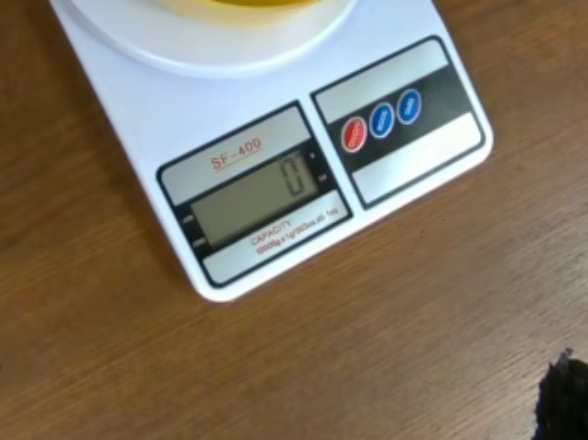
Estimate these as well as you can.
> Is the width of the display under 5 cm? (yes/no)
Yes.
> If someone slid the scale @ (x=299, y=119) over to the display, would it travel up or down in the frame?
down
